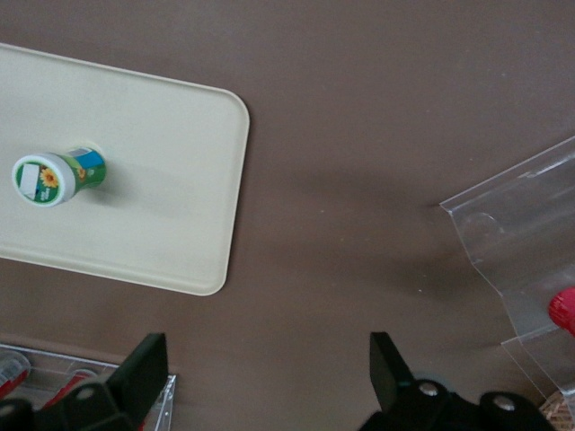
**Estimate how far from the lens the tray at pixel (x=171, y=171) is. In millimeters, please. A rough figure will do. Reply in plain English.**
The distance between the lens and the tray at pixel (x=171, y=171) is 421 millimetres.

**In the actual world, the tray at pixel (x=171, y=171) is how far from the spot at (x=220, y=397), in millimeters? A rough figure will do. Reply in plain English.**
A straight line from the tray at pixel (x=171, y=171) to the spot at (x=220, y=397) would be 362 millimetres long.

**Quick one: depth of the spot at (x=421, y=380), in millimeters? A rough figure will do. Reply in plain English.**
The picture puts the spot at (x=421, y=380) at a depth of 101 millimetres.

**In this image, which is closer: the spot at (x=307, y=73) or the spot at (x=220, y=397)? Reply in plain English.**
Between the spot at (x=307, y=73) and the spot at (x=220, y=397), the lens is nearest to the spot at (x=307, y=73).

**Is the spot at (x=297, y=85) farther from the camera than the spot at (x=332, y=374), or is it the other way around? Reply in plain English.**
Of the spot at (x=297, y=85) and the spot at (x=332, y=374), the more remote from the camera is the spot at (x=332, y=374).

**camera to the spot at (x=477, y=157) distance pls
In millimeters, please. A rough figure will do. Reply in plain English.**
From where the picture was taken, the spot at (x=477, y=157) is about 407 millimetres away.

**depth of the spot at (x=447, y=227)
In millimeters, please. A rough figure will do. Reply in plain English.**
The estimated depth of the spot at (x=447, y=227) from the camera is 437 millimetres.

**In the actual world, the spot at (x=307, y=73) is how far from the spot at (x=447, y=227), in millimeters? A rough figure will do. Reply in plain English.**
A straight line from the spot at (x=307, y=73) to the spot at (x=447, y=227) would be 256 millimetres long.

